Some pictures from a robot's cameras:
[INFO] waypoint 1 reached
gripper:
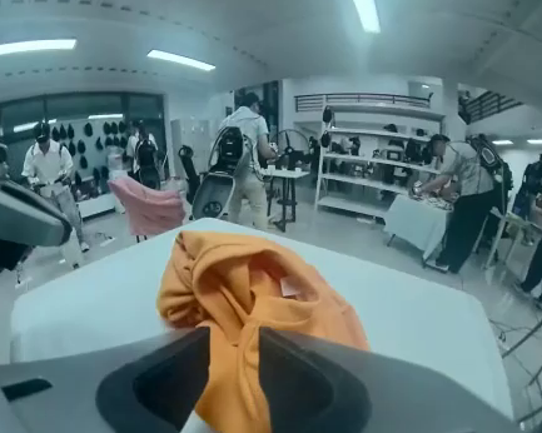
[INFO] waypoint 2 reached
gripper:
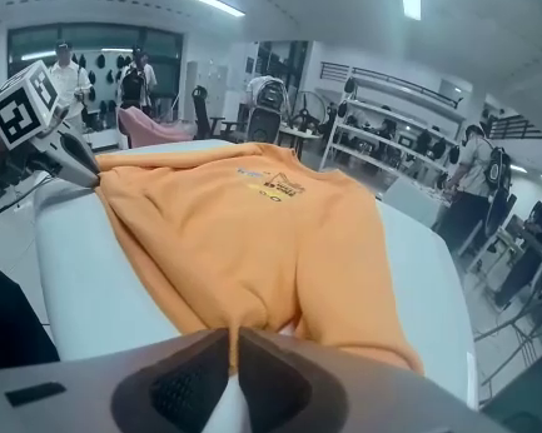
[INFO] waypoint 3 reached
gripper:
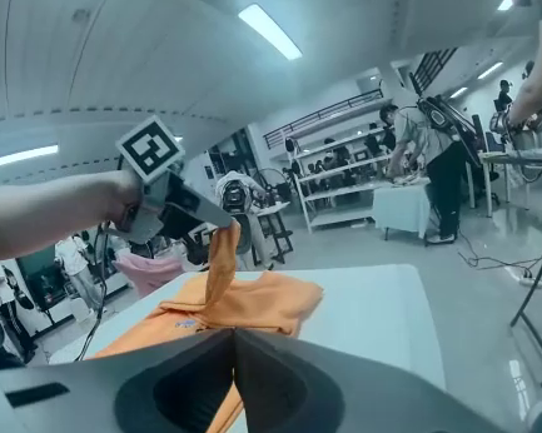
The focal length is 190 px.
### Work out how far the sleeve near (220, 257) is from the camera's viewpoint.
Around 29.3 cm.

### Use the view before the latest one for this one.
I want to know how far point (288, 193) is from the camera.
I'd estimate 33.0 cm.

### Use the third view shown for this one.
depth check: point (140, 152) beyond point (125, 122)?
nope

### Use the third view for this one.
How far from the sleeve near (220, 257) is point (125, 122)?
Best guess: 320.2 cm.

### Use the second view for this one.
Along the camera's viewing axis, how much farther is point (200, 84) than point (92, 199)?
by 340.0 cm

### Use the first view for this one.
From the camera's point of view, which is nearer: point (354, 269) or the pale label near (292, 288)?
Should be the pale label near (292, 288).

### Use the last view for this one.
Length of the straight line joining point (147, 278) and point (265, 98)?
roughly 385.6 cm

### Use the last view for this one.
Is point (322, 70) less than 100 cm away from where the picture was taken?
nope

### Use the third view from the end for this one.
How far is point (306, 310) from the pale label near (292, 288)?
My estimate is 2.5 cm.

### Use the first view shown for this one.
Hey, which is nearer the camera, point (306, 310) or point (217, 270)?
The nearer one is point (306, 310).

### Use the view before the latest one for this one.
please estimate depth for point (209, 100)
Estimated at 398.3 cm.

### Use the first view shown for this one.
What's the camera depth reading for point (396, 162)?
That's 273.7 cm.

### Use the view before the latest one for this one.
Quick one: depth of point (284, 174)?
Point (284, 174) sits about 42.6 cm away.

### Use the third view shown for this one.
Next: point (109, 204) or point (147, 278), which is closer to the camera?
Point (109, 204) is in front.

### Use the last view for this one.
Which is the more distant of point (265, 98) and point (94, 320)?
Point (265, 98) is further.

